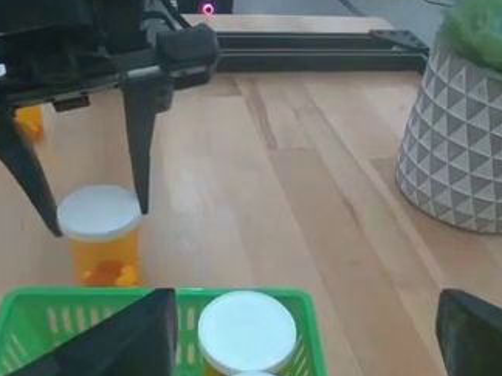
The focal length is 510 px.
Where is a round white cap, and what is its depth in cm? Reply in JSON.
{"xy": [99, 214], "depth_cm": 28.2}
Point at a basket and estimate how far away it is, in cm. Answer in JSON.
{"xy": [44, 314], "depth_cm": 25.1}
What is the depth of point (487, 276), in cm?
36.8
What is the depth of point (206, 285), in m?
0.335
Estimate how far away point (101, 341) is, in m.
0.077
